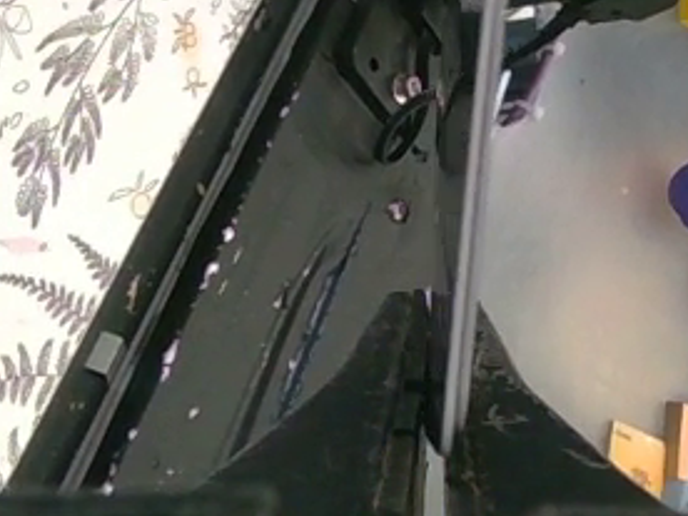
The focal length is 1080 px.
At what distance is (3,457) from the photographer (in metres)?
0.330

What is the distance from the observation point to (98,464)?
357 millimetres

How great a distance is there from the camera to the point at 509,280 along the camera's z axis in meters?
0.555

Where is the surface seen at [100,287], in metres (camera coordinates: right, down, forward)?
(-0.077, 0.009, 0.357)

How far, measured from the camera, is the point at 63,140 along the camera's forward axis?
345 mm

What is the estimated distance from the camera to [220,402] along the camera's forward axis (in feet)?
1.308

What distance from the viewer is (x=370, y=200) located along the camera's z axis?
0.464 meters

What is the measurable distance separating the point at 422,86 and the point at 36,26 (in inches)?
7.64

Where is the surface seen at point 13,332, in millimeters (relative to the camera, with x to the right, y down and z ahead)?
(-97, 22, 332)

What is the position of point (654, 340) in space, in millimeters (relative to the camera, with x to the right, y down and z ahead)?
(208, 54, 703)

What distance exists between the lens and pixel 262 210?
0.414 meters

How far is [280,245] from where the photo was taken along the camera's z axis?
1.382ft

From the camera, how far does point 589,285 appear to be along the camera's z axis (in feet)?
2.062

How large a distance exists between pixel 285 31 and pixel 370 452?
1.162ft

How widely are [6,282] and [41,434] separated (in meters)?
0.048

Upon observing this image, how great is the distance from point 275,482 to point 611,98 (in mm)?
611
